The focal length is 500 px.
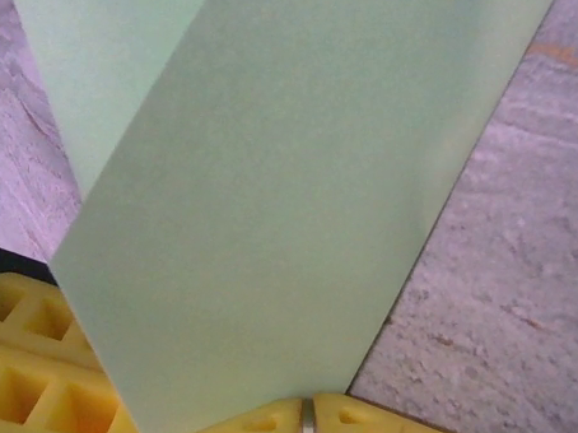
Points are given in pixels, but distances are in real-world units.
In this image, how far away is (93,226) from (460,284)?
0.053 metres

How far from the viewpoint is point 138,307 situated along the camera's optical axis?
7.6 cm

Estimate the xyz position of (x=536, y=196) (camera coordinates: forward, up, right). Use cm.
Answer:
(6.0, 0.2, 3.0)

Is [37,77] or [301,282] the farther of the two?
[37,77]

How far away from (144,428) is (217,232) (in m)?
0.036

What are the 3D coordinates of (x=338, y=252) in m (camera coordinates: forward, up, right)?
(0.076, -0.006, 0.008)

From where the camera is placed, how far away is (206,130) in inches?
2.73

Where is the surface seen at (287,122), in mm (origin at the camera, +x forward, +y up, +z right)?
(68, 13, 0)

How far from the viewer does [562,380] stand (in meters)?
0.062

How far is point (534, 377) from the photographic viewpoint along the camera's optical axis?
6.5 cm

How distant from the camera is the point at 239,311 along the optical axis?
3.11 inches

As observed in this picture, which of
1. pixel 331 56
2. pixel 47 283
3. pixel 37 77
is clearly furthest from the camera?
pixel 37 77

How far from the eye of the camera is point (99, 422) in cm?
9.3

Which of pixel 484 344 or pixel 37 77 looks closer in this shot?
pixel 484 344

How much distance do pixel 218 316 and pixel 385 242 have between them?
0.029 m

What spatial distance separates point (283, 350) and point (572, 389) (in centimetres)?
4.3

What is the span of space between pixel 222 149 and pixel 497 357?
0.159 feet

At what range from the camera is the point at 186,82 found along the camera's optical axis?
68 mm

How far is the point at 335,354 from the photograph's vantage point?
8.6 centimetres

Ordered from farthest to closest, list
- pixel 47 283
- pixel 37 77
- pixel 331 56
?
1. pixel 37 77
2. pixel 47 283
3. pixel 331 56

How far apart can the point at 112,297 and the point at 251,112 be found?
0.034 metres

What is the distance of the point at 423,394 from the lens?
0.260 ft

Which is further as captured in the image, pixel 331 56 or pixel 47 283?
pixel 47 283
